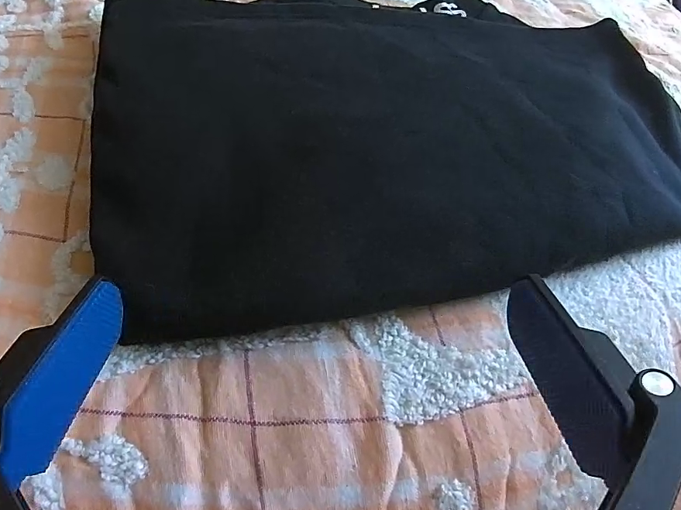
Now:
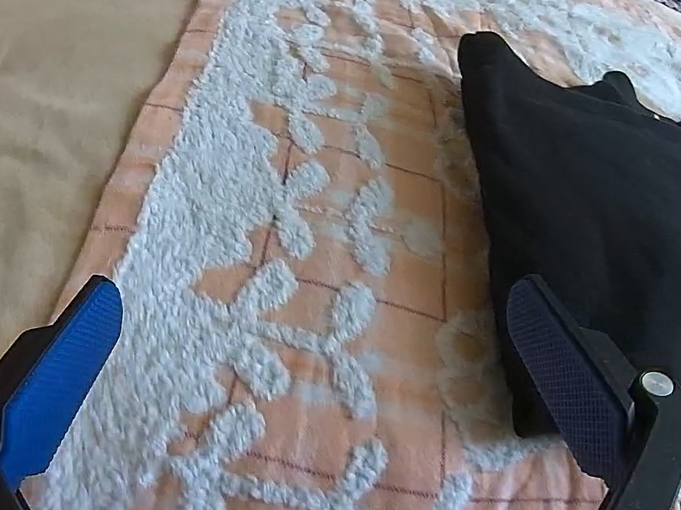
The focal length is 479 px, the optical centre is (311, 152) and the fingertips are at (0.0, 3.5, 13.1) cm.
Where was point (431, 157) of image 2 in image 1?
[78, 100]
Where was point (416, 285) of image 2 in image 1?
[42, 213]
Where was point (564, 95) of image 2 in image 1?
[231, 9]
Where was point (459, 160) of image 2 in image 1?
[90, 96]
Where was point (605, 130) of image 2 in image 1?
[280, 31]
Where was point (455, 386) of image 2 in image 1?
[61, 301]
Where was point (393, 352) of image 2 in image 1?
[11, 274]
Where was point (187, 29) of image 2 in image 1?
out of view
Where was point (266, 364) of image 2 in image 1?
out of view
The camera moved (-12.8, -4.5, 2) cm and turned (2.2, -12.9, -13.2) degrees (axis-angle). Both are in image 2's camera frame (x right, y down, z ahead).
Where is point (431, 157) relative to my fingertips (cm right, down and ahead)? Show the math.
In image 1: (78, 100)
Lens distortion: too large to triangulate
Depth ≈ 25.0 cm
Right of the camera = (x − centre x) × depth ÷ focal length = (431 − 311) × 25.0 ÷ 479 = 6.3 cm
Down from the camera = (y − centre y) × depth ÷ focal length = (157 − 152) × 25.0 ÷ 479 = 0.3 cm
From the fingertips = (right, down, depth) − fingertips = (6.3, 0.3, 25.0) − (0.0, 3.5, 13.1) = (6.3, -3.2, 11.9) cm
Between the fingers? no
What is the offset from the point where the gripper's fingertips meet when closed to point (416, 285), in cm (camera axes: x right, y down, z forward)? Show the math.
In image 1: (42, 213)
Lens distortion: too large to triangulate
Depth ≈ 19.6 cm
Right of the camera ≈ 4.5 cm
Down from the camera ≈ 5.7 cm
From the fingertips = (right, down, depth) − fingertips = (4.5, 5.7, 19.6) − (0.0, 3.5, 13.1) = (4.5, 2.2, 6.5) cm
Between the fingers? no
